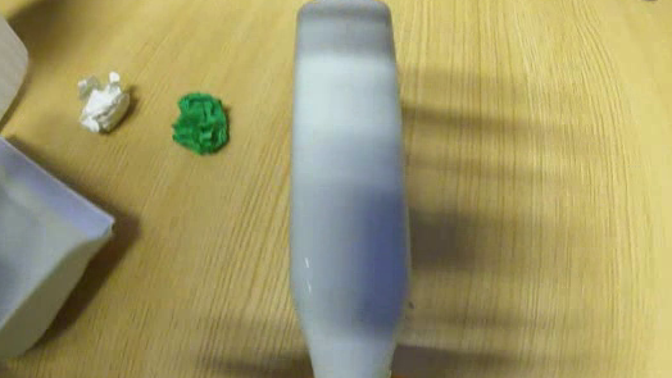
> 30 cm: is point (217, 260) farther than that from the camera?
no
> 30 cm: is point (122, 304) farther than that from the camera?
no
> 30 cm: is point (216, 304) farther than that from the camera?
no
